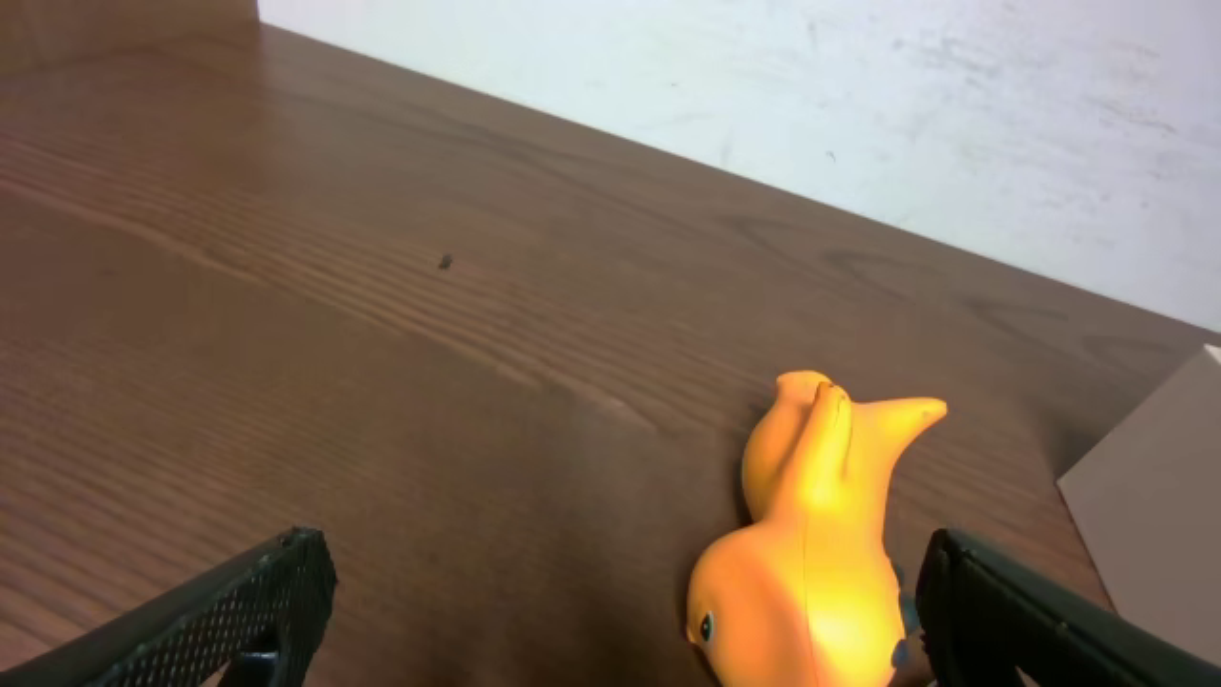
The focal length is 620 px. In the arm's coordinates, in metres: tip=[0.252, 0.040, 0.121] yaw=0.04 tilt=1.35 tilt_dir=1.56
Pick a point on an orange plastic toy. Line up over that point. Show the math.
Orange plastic toy: at (794, 621)
Going straight down, the gripper lands: below the image
Offset right in the image ≈ 0.073 m
Offset up in the image ≈ 0.038 m
Image right, in the arm's axes = (cos(yaw), sin(yaw)) = (cos(0.04), sin(0.04)) = (0.999, 0.040)
Image up, in the arm's axes = (-sin(yaw), cos(yaw)) = (-0.040, 0.999)
Move = offset right × image right + offset up × image up = 0.073 × (0.999, 0.040) + 0.038 × (-0.040, 0.999) = (0.071, 0.041) m
Goal = tip + move = (0.252, 0.040) + (0.071, 0.041) = (0.323, 0.081) m
Length of the move = √(0.071² + 0.041²) = 0.082 m
Already lined up (within 0.02 m)? 0.082 ≥ 0.02, so no
